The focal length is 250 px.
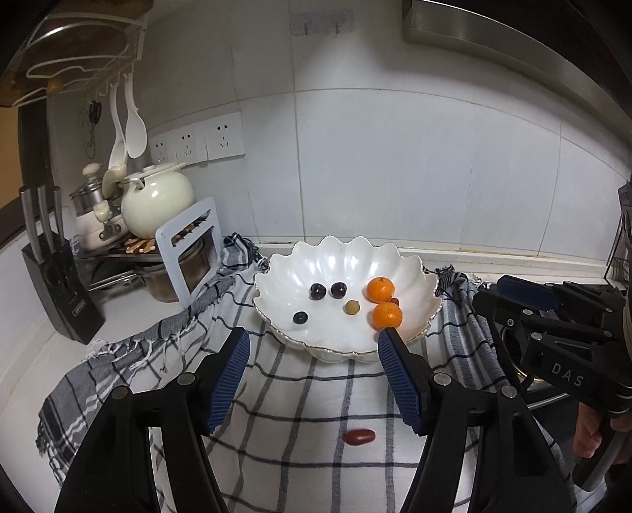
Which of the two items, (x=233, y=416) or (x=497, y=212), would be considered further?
(x=497, y=212)

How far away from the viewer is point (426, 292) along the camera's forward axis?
354 millimetres

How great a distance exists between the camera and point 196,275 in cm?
45.2

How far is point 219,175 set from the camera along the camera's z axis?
0.472 metres

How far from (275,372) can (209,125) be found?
0.467 m

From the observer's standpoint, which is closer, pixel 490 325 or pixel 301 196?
pixel 490 325

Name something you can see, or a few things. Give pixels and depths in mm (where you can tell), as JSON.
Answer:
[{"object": "red oblong fruit", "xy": [359, 437], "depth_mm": 203}, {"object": "cream teapot", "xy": [157, 204], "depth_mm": 360}, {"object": "white scalloped bowl", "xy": [420, 278], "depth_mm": 384}, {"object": "knife block", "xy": [61, 276]}, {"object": "white stand", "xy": [191, 252], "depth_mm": 427}, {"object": "checked cloth", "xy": [316, 400], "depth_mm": 259}]

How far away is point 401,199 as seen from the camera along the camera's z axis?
445mm

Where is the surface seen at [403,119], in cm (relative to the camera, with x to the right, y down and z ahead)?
(15.6, -24.6, 36.8)

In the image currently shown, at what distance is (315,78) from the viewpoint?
35.4cm

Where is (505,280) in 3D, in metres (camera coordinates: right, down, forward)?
(0.154, 0.017, 0.155)

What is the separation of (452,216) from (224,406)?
50.1 centimetres

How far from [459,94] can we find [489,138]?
102mm

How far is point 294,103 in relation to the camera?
38.3 centimetres

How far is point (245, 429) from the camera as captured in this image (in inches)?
8.52

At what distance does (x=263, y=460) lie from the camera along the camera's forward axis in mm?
188

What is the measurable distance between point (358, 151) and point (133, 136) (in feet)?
1.444

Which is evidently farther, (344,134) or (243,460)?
(344,134)
